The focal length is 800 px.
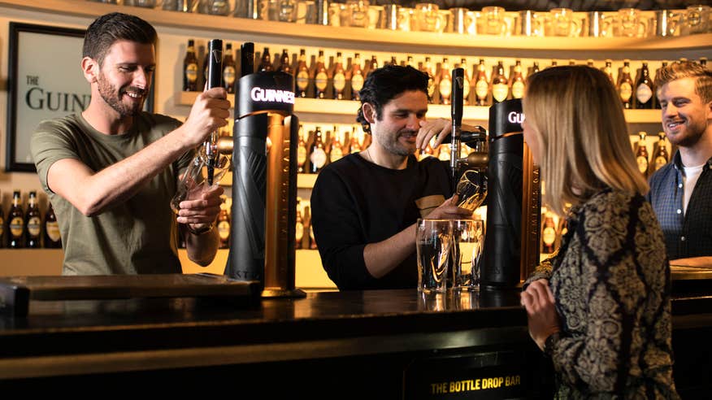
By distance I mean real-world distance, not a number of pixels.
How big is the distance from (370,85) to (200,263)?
86cm

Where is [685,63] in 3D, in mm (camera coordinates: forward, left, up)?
(3174, -1315, 546)

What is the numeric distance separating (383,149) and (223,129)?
88.4 inches

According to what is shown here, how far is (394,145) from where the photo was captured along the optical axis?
2617 millimetres

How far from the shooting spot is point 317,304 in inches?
62.4

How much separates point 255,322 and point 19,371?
1.19 ft

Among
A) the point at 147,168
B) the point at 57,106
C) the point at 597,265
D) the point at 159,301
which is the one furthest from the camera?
the point at 57,106

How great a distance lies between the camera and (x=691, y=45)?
180 inches

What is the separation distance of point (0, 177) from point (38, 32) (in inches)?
30.6

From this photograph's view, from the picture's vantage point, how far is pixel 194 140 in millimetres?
1684

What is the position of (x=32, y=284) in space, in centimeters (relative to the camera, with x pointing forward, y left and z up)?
(128, 52, -14)

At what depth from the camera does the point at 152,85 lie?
4312 mm

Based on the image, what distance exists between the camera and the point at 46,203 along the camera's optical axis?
429 centimetres

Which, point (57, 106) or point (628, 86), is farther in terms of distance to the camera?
point (628, 86)

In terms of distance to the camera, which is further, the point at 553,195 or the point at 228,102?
the point at 228,102

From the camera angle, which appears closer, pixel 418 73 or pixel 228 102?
pixel 228 102

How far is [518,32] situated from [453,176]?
9.48 feet

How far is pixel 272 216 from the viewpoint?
1709mm

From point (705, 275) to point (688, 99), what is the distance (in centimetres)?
137

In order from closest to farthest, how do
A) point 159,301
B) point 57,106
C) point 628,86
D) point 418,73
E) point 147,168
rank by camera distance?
point 159,301
point 147,168
point 418,73
point 57,106
point 628,86

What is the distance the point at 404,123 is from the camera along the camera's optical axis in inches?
103

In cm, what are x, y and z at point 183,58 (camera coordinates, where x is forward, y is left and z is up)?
(444, 96, 79)

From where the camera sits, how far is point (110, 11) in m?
4.00
